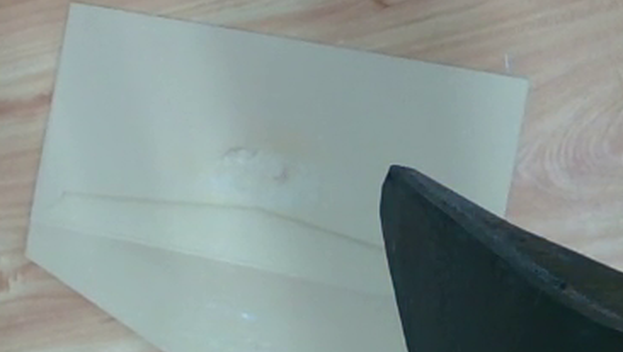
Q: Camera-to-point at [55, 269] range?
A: around 35 centimetres
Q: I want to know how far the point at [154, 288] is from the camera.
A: around 36 centimetres
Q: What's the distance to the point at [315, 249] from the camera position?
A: around 36 centimetres
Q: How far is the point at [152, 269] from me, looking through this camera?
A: around 36 centimetres
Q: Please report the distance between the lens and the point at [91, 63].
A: around 35 centimetres
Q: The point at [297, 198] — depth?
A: around 36 centimetres
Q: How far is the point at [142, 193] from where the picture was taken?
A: around 35 centimetres
